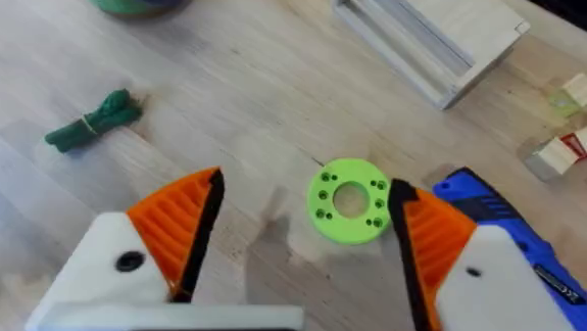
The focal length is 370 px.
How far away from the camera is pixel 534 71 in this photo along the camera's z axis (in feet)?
1.41

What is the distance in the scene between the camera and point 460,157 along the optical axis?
0.41m

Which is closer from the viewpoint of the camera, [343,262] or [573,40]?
[343,262]

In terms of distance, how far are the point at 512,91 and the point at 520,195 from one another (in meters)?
0.12

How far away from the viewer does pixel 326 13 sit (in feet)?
1.49

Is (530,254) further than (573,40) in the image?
No

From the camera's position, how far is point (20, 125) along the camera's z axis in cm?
43.0

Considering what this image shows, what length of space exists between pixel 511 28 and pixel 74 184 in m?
0.49

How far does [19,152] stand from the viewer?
1.383ft

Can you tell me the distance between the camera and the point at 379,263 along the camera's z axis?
0.38 meters

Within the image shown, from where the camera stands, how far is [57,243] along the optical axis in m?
0.40

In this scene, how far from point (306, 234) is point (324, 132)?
0.375 feet

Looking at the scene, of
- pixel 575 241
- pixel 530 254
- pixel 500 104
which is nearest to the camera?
pixel 530 254

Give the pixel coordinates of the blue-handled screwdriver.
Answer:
(516, 235)

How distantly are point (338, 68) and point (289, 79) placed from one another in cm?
5.9

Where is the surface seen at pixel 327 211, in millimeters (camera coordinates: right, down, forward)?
(34, 47, 375)

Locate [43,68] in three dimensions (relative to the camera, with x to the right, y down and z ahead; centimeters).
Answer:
(-29.8, -11.5, 44.7)

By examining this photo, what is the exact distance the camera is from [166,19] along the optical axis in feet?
1.51
